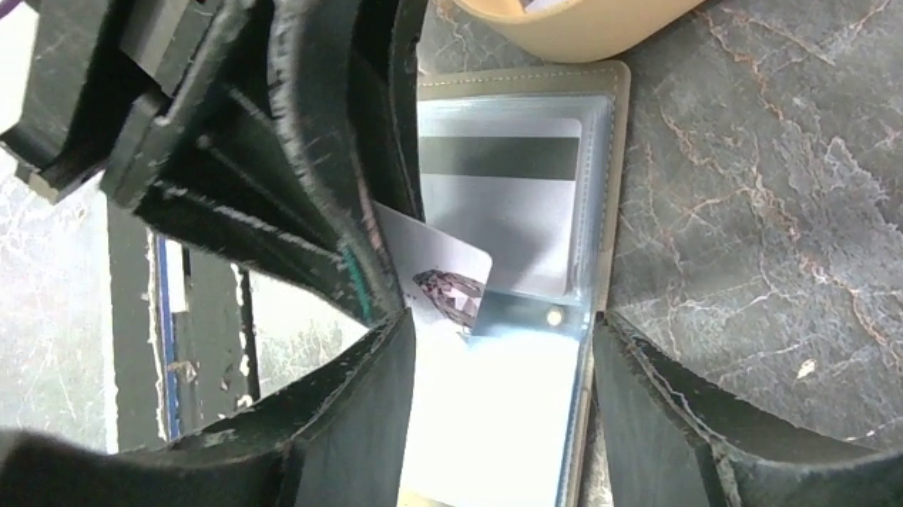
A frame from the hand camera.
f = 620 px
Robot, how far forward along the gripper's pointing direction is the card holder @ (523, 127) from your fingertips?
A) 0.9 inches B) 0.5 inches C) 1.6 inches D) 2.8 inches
D
